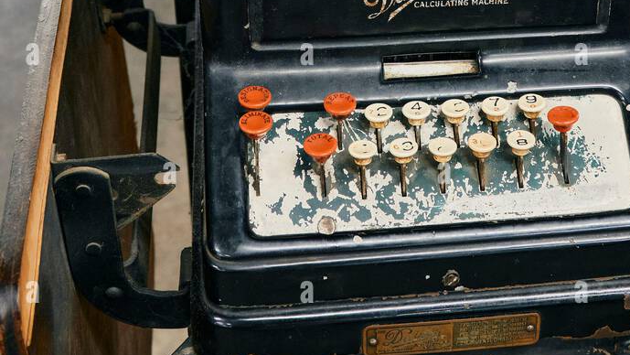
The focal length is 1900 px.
> Real size comparison: the machine keyboard at pixel <436, 165> versus the brass nameplate at pixel <451, 335>. Which is bigger?
The machine keyboard
> What's the 3D distance the brass nameplate at pixel <451, 335> to the machine keyboard at pixel <436, 165>?
~9.9 centimeters
> Find the depth of the brass nameplate at pixel <451, 335>.
~109.4 centimeters
